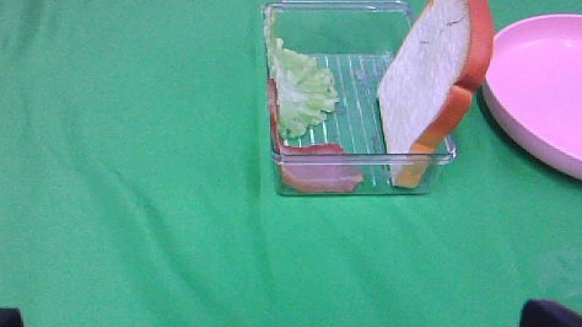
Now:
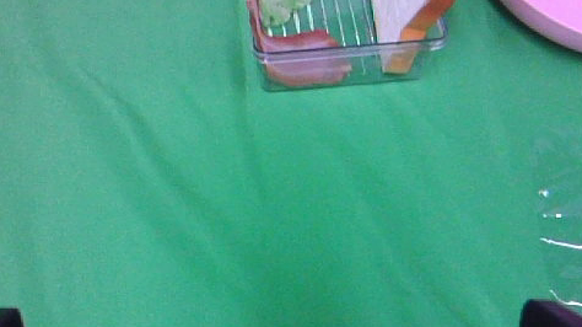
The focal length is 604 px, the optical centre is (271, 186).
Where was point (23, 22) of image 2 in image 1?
[56, 120]
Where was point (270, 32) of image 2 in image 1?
[286, 143]
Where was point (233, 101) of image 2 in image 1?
[247, 202]
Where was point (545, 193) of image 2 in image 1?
hidden
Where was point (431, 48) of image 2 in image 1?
[439, 163]
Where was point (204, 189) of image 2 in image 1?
[212, 284]
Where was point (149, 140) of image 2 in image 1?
[162, 233]
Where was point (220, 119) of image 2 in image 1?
[233, 218]
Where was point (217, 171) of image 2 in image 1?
[227, 267]
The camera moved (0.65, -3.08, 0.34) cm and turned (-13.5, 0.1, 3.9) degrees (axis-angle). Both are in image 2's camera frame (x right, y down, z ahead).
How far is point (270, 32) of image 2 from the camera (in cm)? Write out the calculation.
Match in image 1: (286, 143)
Lens distortion: small
Without the rotation = (286, 143) rotated by (13.5, -0.1, -3.9) degrees = (278, -6)
Disparity in y = -6 - 32 = -38 px
Pixels from centre = -6 - 186 = -192 px
Depth = (focal length × move down - pixels from centre × move ahead) / disparity = (604 × (-3.08) - (-192) × 0.34) / (-38) = (-1860.32 - (-65.28)) / (-38) = -1795.04 / (-38) = 47.2 cm
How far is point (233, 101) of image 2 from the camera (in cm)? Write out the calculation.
Match in image 1: (247, 202)
Lens distortion: small
Without the rotation = (247, 202) rotated by (13.5, -0.1, -3.9) degrees = (242, 60)
Disparity in y = 60 - 101 = -41 px
Pixels from centre = 60 - 186 = -126 px
Depth = (focal length × move down - pixels from centre × move ahead) / disparity = (604 × (-3.08) - (-126) × 0.34) / (-41) = (-1860.32 - (-42.84)) / (-41) = -1817.48 / (-41) = 44.3 cm
